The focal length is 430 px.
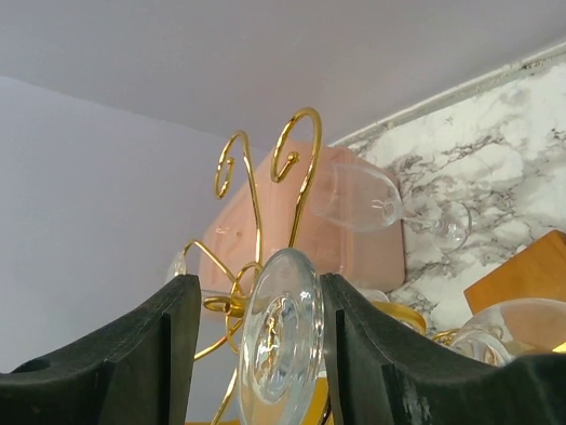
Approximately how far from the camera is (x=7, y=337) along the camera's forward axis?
82.7 cm

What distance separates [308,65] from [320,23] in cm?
10.9

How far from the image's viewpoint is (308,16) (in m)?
0.528

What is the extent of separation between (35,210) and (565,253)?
916mm

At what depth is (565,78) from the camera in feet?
1.515

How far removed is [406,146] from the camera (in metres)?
0.694

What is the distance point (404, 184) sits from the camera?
2.206 ft

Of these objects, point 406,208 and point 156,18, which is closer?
point 156,18

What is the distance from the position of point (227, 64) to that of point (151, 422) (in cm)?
66.4

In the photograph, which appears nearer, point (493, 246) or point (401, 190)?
point (493, 246)

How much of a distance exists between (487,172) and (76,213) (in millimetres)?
794

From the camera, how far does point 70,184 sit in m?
0.905

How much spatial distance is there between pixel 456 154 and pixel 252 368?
51.3cm

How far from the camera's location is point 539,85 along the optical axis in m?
0.490

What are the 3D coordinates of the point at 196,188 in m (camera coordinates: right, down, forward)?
(-0.206, -0.056, 1.008)

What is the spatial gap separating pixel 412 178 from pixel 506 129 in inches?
6.53

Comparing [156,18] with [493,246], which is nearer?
[493,246]

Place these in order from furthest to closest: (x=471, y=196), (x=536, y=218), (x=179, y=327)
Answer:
(x=471, y=196)
(x=536, y=218)
(x=179, y=327)

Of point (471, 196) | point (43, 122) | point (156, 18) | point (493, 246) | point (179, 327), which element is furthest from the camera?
point (43, 122)

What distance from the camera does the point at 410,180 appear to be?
2.167ft

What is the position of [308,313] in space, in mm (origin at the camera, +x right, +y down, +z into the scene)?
(9, 34, 143)

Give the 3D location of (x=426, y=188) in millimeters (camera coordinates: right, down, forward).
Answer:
(209, -34, 624)

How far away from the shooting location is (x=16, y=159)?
86.9 cm
